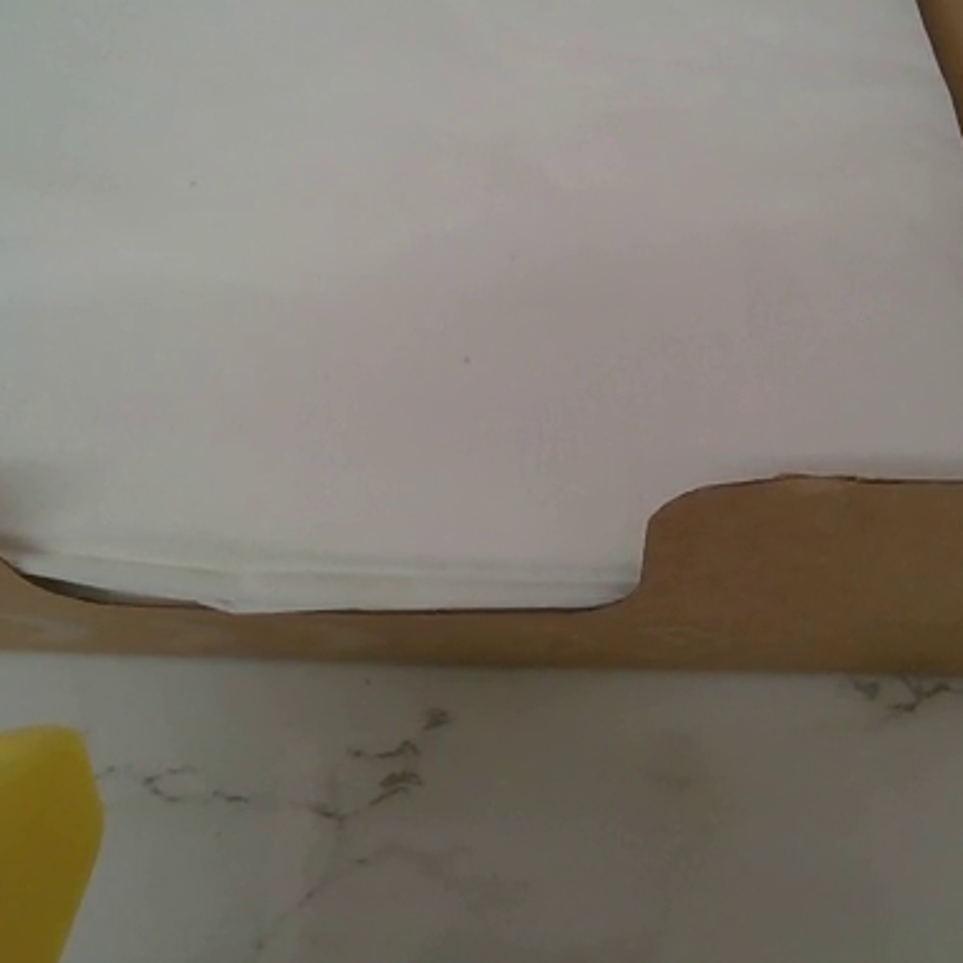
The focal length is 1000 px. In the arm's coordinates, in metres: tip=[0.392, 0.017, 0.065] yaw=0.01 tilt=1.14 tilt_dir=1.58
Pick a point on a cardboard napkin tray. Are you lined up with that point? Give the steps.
Cardboard napkin tray: at (906, 545)
Going straight down, the gripper lands at: (582, 911)
Gap right in the picture ≈ 0.038 m
Gap up in the picture ≈ 0.031 m
Picture right, in the arm's axes = (cos(yaw), sin(yaw)) = (cos(0.01), sin(0.01)) = (1.000, 0.010)
Picture up, in the arm's axes = (-sin(yaw), cos(yaw)) = (-0.010, 1.000)
Move = gap right × picture right + gap up × picture up = 0.038 × (1.000, 0.010) + 0.031 × (-0.010, 1.000) = (0.038, 0.031) m
Target = tip + move = (0.392, 0.017) + (0.038, 0.031) = (0.430, 0.048) m
Length of the move = √(0.038² + 0.031²) = 0.049 m
Lined up (within 0.02 m)? 0.049 ≥ 0.02, so no
